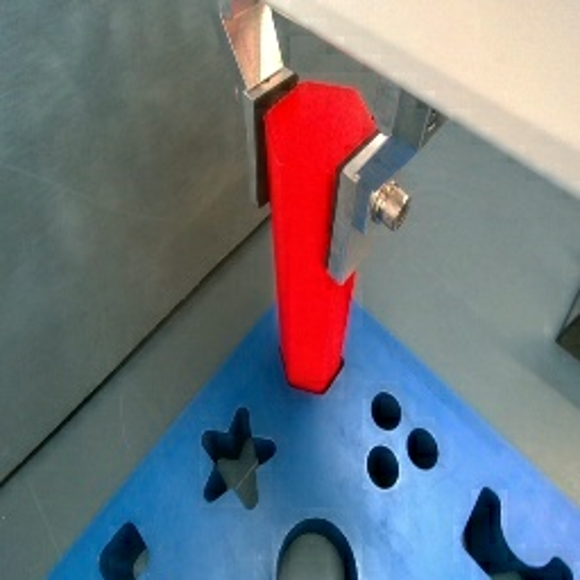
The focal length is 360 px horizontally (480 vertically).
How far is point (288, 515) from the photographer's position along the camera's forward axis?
0.651ft

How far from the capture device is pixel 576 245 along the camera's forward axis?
0.336 meters

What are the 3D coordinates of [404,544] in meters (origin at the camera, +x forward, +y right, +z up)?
(0.190, 0.065, -0.102)

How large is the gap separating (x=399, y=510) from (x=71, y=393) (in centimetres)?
24.1

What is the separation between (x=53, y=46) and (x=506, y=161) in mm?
434

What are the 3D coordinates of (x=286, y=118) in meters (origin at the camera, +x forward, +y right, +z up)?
(0.126, 0.001, 0.046)

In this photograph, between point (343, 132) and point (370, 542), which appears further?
point (370, 542)

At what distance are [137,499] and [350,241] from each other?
0.170 metres

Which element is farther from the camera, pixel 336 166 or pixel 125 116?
pixel 125 116

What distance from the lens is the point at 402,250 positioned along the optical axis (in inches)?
13.34

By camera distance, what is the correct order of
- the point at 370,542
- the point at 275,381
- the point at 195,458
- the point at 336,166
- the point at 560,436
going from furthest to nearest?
the point at 560,436, the point at 275,381, the point at 195,458, the point at 370,542, the point at 336,166

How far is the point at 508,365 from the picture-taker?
0.937 ft

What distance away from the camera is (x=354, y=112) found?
12.5cm

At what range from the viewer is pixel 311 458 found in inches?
8.32

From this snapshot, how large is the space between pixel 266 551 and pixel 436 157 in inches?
13.71

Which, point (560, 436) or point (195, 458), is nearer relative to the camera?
point (195, 458)

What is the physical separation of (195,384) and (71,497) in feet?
0.341

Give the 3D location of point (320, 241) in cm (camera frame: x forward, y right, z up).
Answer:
(13.4, 1.4, 1.5)

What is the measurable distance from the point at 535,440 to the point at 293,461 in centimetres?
18.8

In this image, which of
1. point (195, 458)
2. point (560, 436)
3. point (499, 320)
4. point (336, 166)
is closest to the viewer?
point (336, 166)

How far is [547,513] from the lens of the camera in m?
0.195

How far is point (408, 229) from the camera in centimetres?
35.0

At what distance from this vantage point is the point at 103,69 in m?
0.270
